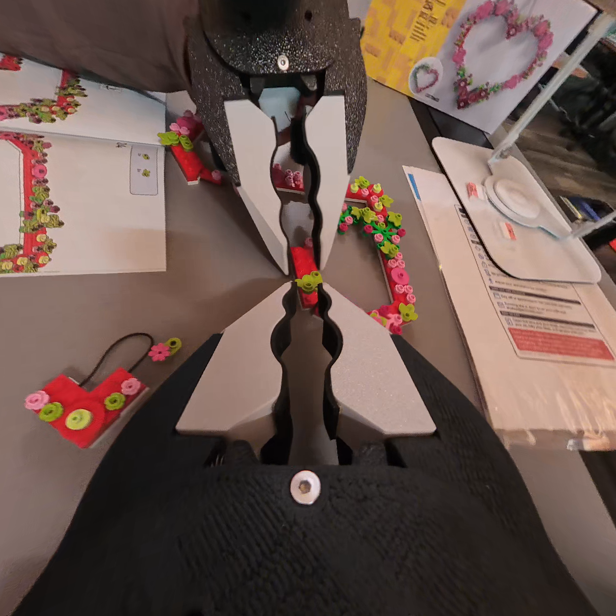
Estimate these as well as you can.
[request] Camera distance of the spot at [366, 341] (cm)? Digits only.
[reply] 9.2
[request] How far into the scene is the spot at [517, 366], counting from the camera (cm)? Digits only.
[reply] 20.4
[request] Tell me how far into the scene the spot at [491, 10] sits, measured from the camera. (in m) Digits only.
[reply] 0.308
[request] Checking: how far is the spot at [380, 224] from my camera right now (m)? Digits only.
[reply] 0.225
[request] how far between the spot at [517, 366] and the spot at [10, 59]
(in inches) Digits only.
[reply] 18.7
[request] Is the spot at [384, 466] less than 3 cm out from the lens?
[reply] No.
